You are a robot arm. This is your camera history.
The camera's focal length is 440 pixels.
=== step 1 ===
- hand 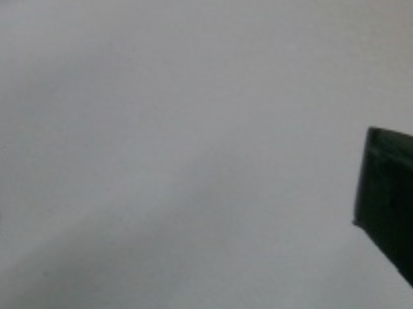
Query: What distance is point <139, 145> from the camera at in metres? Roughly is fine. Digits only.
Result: 0.16
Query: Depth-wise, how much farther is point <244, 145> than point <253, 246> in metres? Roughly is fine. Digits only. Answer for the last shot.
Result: 0.02
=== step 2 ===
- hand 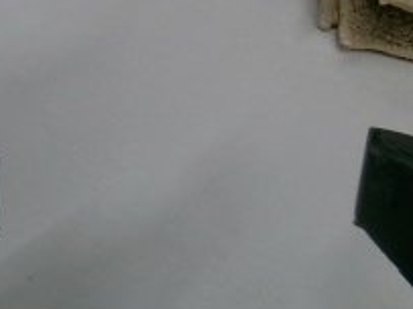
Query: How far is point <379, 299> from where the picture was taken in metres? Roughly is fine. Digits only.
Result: 0.14
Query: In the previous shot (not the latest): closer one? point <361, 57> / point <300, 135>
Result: point <300, 135>
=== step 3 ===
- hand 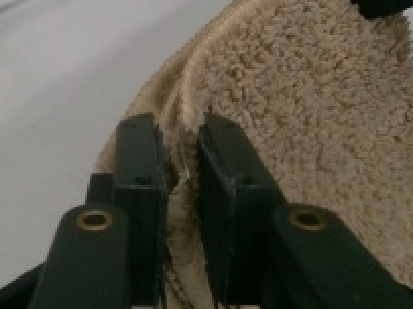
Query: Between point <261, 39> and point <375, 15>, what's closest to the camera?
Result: point <261, 39>
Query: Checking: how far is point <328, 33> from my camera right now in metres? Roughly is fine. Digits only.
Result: 0.14
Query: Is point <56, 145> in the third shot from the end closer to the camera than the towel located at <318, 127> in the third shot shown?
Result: No.
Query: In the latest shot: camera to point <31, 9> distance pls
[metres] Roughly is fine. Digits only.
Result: 0.19
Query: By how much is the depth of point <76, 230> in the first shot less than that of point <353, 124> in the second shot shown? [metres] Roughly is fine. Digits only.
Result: 0.04
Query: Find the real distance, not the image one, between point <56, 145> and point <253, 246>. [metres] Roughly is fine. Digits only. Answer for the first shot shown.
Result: 0.07
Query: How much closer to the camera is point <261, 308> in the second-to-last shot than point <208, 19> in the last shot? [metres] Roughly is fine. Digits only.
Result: 0.10
